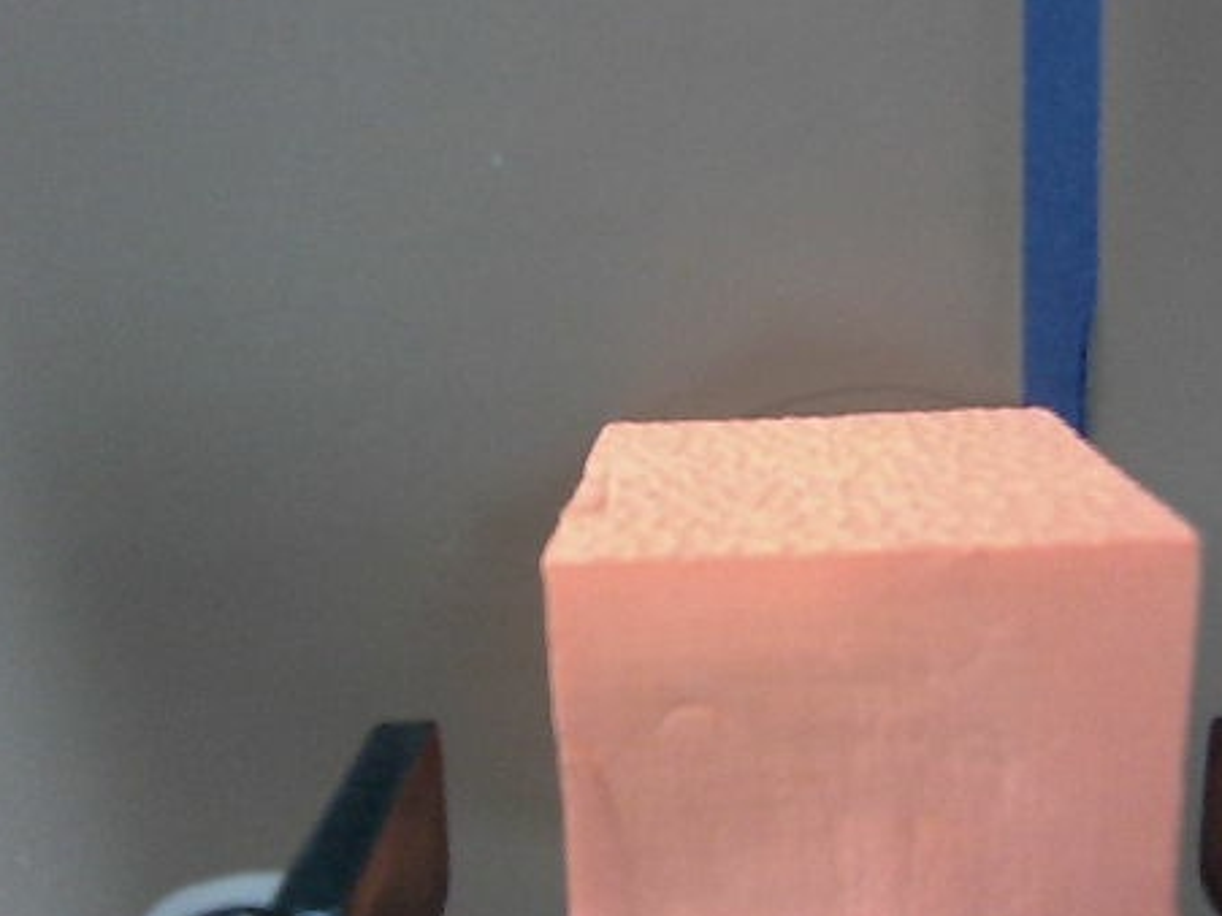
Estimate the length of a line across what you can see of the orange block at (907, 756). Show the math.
True span ≈ 5.8 cm
Edge pixels: (559, 756), (1185, 756)
Span in pixels = 1185 - 559 = 626 px
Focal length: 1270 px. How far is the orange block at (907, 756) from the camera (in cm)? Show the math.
Depth = focal length * true span / span in pixels = 1270 * 5.8 / 626 = 11.8 cm
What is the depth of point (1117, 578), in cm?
11.5
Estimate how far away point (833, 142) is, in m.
0.168
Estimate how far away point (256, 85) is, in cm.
16.5
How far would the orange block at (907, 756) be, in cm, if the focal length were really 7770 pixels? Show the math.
Depth = focal length * true span / span in pixels = 7770 * 5.8 / 626 = 72.0 cm
